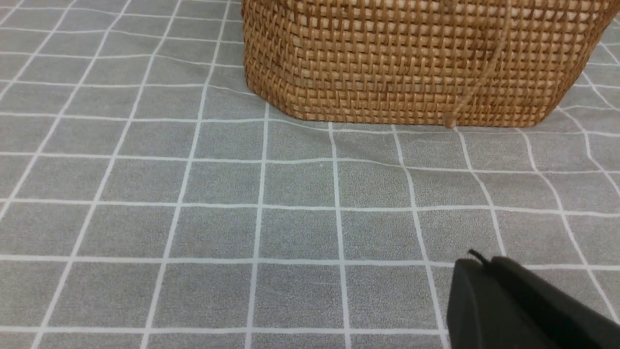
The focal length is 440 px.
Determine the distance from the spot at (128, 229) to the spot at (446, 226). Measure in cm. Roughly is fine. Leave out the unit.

19

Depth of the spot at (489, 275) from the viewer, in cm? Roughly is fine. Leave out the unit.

10

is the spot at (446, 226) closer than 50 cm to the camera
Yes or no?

Yes.

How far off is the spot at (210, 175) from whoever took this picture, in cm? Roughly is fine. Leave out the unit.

29

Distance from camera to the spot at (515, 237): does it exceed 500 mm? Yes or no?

No.

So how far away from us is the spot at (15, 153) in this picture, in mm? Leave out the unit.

286

